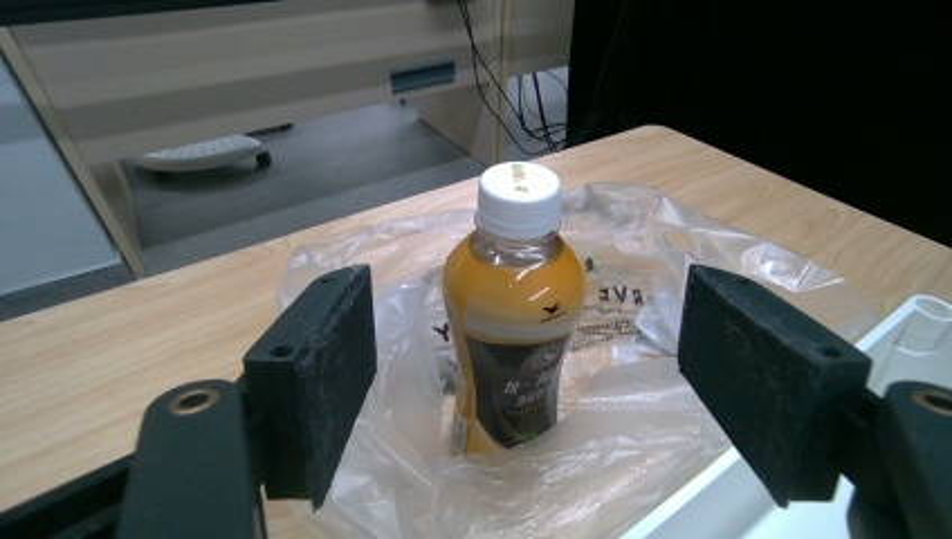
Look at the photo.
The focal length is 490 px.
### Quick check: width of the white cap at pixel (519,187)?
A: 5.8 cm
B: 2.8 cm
B: 2.8 cm

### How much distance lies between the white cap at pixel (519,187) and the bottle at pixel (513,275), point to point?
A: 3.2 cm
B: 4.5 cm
A: 3.2 cm

